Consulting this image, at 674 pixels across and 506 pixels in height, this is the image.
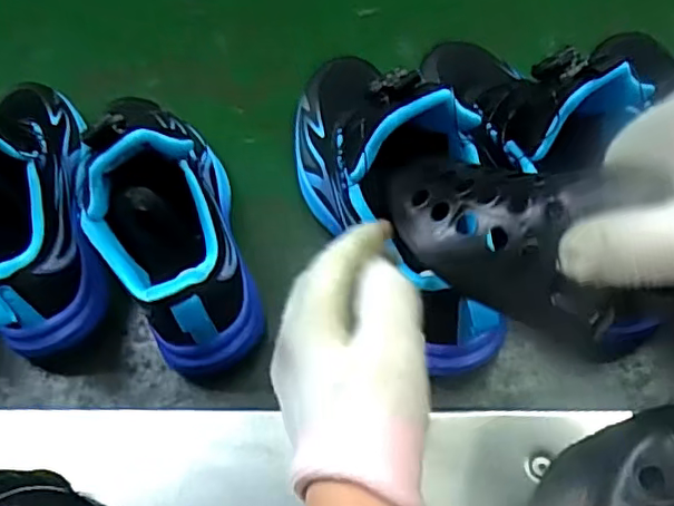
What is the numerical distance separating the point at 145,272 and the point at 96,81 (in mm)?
234

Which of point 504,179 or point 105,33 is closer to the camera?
point 504,179

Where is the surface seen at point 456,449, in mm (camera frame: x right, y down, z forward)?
(71, 117, 393)

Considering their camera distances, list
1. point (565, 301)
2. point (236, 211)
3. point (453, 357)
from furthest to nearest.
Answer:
point (236, 211)
point (453, 357)
point (565, 301)

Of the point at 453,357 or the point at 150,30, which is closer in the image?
the point at 453,357

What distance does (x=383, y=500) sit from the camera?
0.246 metres

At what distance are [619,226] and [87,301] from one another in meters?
0.361

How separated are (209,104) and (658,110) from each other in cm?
40.7

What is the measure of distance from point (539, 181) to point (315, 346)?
4.52 inches

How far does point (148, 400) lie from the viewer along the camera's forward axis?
1.473ft

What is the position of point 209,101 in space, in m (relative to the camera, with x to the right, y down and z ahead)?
(-0.109, -0.129, 0.565)

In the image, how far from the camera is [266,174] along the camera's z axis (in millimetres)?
526

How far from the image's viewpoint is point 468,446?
1.292 feet

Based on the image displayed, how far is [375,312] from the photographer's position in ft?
0.891

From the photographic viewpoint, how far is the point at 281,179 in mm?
523

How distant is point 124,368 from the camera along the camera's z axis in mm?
466

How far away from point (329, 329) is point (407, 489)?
2.73 inches

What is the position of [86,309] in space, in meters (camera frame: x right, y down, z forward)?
(-0.174, 0.039, 0.458)

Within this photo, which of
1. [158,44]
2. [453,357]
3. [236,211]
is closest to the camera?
[453,357]

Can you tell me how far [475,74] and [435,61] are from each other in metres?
0.034

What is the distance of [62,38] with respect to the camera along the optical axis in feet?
2.053

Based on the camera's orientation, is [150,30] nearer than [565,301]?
No

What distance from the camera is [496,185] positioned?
28.4cm
